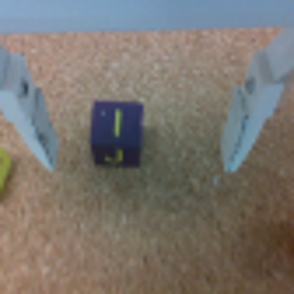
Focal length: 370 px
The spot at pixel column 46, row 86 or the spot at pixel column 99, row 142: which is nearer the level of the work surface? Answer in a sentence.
The one that's lower is the spot at pixel column 46, row 86.
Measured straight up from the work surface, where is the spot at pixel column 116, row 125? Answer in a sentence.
The spot at pixel column 116, row 125 is 37 mm above the work surface.
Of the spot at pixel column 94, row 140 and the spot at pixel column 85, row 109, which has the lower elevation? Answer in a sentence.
The one that's lower is the spot at pixel column 85, row 109.
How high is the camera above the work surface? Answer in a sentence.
The camera is 258 mm above the work surface.
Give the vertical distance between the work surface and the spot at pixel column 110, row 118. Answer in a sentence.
Relative to the work surface, the height of the spot at pixel column 110, row 118 is 37 mm.
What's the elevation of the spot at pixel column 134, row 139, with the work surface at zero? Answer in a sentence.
The spot at pixel column 134, row 139 is 36 mm above the work surface.
